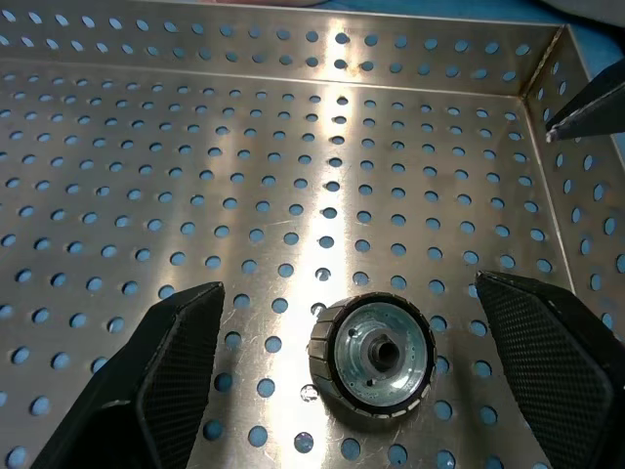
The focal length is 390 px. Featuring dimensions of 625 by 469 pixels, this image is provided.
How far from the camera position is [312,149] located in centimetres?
19.4

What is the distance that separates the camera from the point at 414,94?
0.21 meters

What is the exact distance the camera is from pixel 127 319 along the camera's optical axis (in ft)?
0.48

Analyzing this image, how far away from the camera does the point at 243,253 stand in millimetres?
164

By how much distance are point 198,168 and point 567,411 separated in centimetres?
17.0

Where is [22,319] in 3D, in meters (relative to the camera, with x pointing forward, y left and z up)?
(0.147, 0.113, -0.032)

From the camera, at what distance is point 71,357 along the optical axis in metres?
0.14

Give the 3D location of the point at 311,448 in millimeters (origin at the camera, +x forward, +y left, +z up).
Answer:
(125, 2, -69)

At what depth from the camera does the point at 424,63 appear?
0.21 m

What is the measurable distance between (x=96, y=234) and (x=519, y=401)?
168 millimetres

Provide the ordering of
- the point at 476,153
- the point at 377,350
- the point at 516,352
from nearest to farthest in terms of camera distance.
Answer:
the point at 516,352
the point at 377,350
the point at 476,153

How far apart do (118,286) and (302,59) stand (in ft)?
0.50

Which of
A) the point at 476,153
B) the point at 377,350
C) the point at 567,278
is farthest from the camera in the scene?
the point at 476,153

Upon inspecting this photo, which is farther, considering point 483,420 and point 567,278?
point 567,278

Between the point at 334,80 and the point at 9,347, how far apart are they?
196mm

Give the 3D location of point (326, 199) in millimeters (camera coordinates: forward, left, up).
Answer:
(179, -5, 17)

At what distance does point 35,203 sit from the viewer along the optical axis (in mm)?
176

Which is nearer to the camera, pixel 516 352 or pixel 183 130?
pixel 516 352

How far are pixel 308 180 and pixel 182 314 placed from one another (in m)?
0.12

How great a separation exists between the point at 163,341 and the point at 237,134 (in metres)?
0.15

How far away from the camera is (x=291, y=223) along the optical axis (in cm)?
17.2

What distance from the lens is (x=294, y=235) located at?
0.17 metres

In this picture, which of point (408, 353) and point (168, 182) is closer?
point (408, 353)
